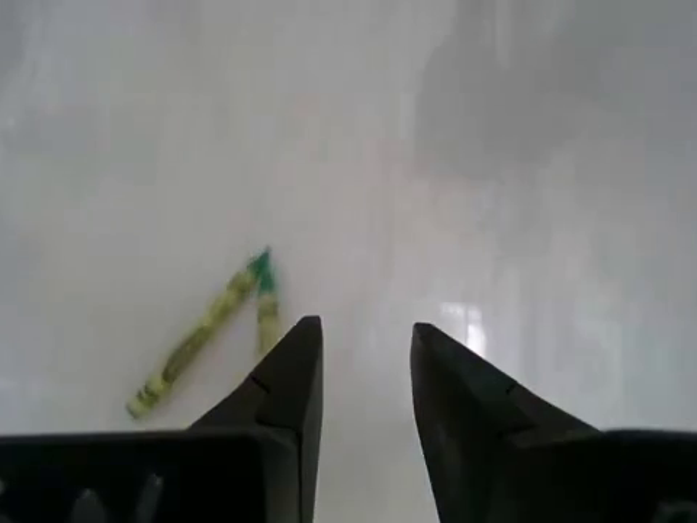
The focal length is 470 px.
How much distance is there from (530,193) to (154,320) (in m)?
0.189

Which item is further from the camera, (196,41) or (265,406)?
(196,41)

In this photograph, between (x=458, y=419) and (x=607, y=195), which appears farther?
(x=607, y=195)

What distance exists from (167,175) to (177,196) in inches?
0.52

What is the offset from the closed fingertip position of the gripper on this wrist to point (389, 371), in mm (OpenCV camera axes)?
(13, 30, 99)

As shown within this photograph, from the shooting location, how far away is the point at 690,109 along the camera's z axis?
9.95 inches

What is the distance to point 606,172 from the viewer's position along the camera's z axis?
24.0cm

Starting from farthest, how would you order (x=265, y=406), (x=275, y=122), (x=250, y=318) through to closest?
(x=275, y=122) → (x=250, y=318) → (x=265, y=406)

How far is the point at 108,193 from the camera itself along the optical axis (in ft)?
0.742

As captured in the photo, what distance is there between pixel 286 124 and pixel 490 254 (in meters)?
0.120

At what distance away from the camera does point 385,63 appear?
0.822 feet

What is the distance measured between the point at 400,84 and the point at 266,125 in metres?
0.073

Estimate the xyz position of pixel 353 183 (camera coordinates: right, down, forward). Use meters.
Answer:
(0.002, -0.038, 0.232)

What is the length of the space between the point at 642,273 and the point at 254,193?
18.8 cm

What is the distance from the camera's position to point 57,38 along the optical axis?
0.815 feet

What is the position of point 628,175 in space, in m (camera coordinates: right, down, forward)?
(0.139, -0.043, 0.241)

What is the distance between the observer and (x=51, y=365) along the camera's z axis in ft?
0.669

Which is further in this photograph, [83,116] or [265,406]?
[83,116]

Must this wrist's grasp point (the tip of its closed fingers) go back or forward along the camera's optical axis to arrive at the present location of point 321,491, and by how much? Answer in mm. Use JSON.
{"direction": "forward", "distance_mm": 83}

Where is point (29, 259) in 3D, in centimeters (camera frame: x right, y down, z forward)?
(-15.3, -0.1, 21.6)

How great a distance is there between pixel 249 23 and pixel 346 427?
21.4cm

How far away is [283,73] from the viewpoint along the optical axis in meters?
0.247

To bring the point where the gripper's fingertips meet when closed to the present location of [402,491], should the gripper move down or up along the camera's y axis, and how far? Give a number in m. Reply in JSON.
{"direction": "down", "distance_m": 0.076}

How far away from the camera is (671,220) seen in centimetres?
23.5

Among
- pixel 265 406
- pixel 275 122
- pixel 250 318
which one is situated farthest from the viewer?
pixel 275 122

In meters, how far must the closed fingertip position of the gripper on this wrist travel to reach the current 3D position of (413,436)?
0.110

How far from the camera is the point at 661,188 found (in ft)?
0.786
